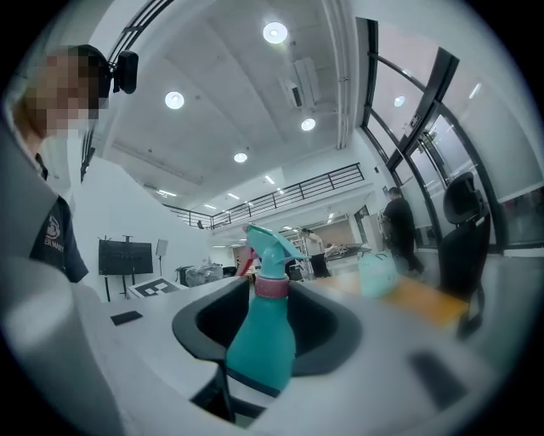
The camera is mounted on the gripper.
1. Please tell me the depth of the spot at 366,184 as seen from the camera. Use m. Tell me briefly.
Around 3.66 m.
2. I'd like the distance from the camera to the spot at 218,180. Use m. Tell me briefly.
5.24 m from the camera.
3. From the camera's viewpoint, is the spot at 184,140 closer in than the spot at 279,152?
Yes.
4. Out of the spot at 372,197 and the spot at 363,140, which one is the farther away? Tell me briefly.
Farther: the spot at 372,197
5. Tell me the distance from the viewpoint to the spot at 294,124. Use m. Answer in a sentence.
The spot at 294,124 sits about 3.57 m away.
